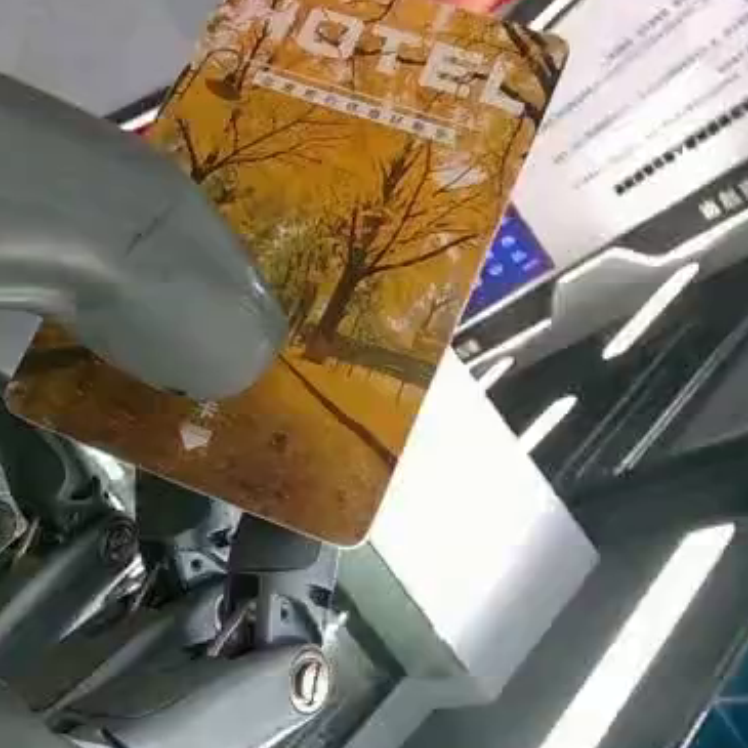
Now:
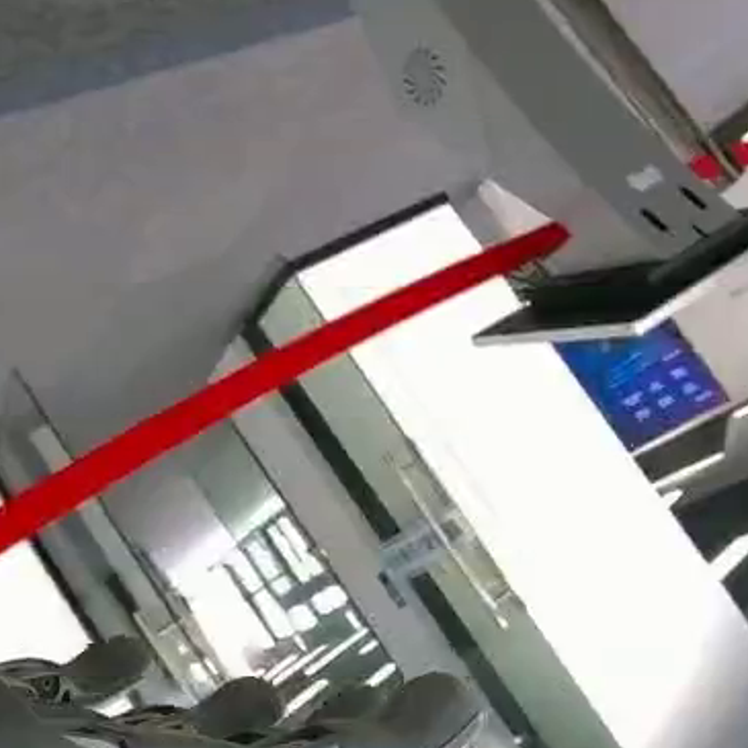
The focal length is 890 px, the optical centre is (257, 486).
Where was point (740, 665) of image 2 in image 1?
[541, 530]
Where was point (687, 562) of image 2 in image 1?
[495, 427]
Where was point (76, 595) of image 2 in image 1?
out of view
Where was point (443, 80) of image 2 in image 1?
out of view
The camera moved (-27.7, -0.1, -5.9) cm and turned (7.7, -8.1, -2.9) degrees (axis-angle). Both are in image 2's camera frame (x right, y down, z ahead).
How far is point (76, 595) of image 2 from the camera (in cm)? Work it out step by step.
Match in image 1: out of view, so can't triangulate
Depth ≈ 358.7 cm
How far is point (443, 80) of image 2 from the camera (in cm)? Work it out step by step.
Match in image 1: out of view, so can't triangulate
Depth ≈ 143.9 cm
